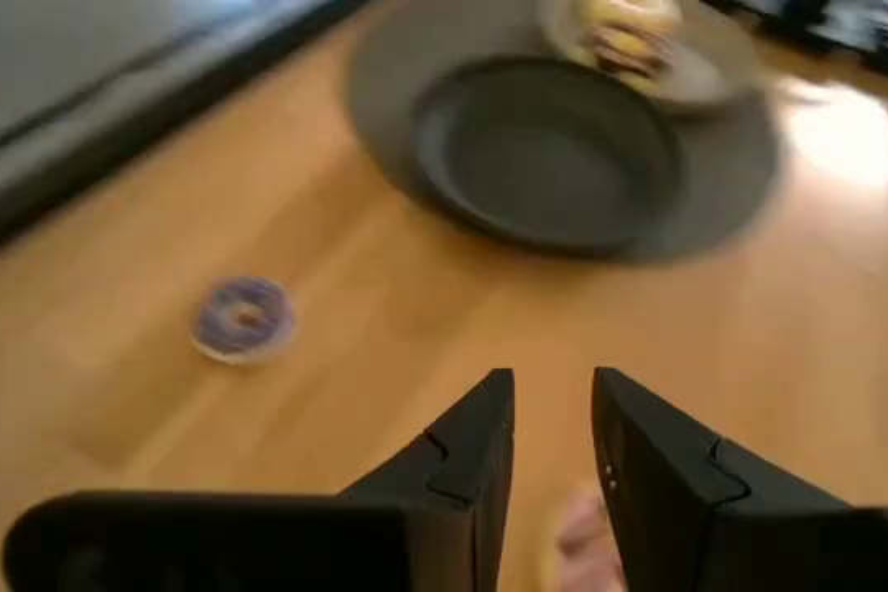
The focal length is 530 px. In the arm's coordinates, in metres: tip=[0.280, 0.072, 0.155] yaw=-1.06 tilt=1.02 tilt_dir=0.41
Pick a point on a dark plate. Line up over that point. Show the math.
Dark plate: at (548, 158)
Going straight down, the gripper lands at: (456, 566)
Gap right in the picture: about 0.053 m
Gap up in the picture: about 0.276 m
Picture right, in the arm's axes = (cos(yaw), sin(yaw)) = (cos(-1.06), sin(-1.06)) = (0.489, -0.872)
Picture up, in the arm's axes = (-sin(yaw), cos(yaw)) = (0.872, 0.489)
Move = gap right * picture right + gap up * picture up = 0.053 * (0.489, -0.872) + 0.276 * (0.872, 0.489) = (0.267, 0.089) m
Target = tip + move = (0.280, 0.072) + (0.267, 0.089) = (0.547, 0.161) m
Length of the move = sqrt(0.267^2 + 0.089^2) = 0.281 m
Already lined up (within 0.02 m)? 0.281 >= 0.02, so no
